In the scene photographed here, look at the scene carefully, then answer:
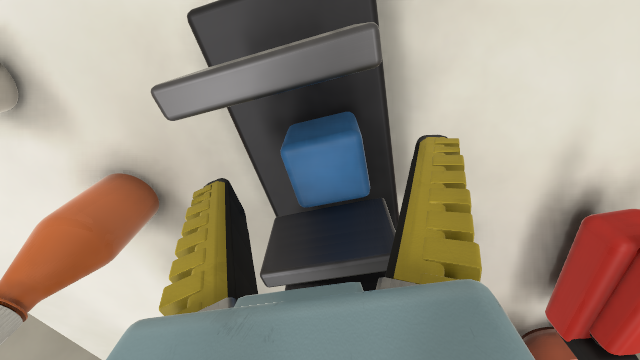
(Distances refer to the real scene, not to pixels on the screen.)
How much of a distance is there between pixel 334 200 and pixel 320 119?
0.059 m

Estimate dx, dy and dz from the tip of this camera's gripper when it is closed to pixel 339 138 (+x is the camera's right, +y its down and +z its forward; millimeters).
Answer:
(10, -25, 3)

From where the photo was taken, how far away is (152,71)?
219 millimetres

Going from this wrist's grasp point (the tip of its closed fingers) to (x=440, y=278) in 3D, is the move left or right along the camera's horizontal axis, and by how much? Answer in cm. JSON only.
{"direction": "right", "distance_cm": 2.7}

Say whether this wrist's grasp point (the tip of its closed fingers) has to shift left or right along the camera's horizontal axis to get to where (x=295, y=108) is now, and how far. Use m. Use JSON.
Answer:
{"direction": "left", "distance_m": 0.020}

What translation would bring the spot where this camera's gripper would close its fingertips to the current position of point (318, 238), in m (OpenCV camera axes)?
(-0.002, 0.038, 0.018)

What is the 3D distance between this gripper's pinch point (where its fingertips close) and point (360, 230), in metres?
0.043

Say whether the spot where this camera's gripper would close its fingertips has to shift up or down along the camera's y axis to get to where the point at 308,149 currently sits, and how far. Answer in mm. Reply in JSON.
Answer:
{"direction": "up", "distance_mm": 18}

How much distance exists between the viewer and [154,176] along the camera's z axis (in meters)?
0.278

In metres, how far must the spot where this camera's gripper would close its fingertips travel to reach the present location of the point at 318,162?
0.015

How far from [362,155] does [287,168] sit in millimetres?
48

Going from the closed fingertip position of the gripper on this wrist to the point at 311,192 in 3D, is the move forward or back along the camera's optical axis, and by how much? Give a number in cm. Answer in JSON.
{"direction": "forward", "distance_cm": 2.2}

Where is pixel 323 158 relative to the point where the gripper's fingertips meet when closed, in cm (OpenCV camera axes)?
(0.1, -1.3, 0.9)

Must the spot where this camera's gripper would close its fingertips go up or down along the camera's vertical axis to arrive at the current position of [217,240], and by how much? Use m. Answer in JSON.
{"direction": "down", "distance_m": 0.023}

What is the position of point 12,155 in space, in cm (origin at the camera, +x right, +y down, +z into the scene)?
(-33.9, -2.7, 26.8)

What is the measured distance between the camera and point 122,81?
0.735 ft

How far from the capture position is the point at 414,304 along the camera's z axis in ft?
0.144

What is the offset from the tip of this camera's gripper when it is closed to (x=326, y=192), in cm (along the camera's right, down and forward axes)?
(0.3, 0.8, 2.2)

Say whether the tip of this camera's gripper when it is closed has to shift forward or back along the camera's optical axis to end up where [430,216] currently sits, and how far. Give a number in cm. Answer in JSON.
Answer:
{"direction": "back", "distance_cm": 6.5}
